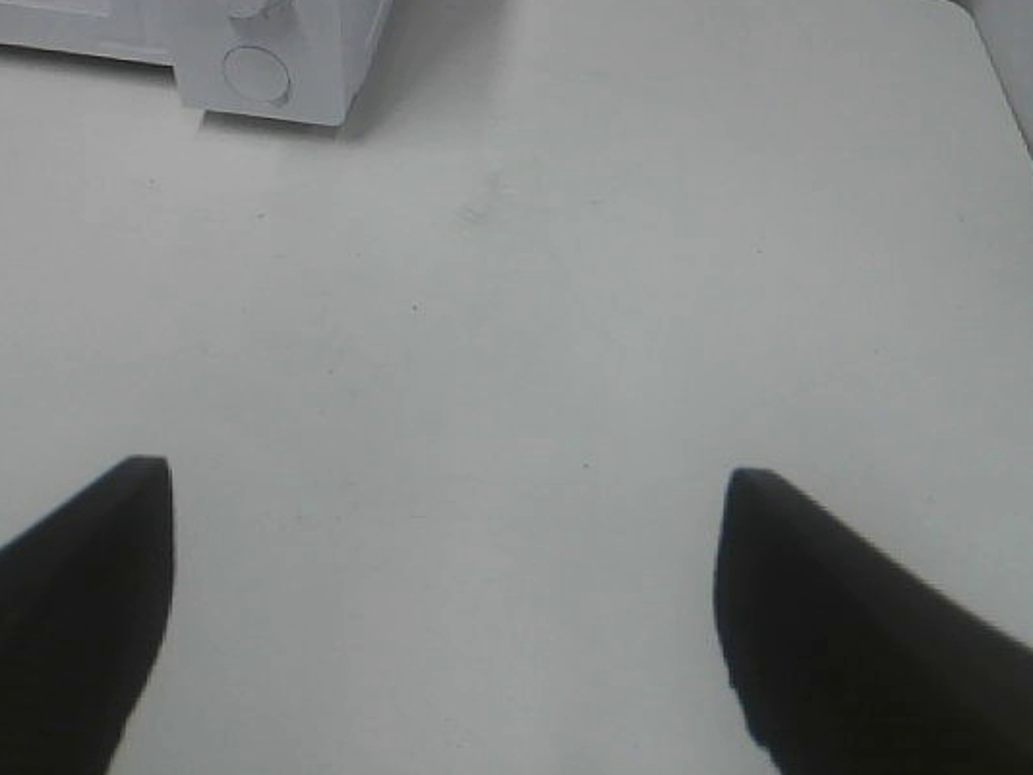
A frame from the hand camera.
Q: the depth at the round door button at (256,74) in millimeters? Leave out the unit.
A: 512
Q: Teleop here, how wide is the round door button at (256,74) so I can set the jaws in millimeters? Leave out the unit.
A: 35
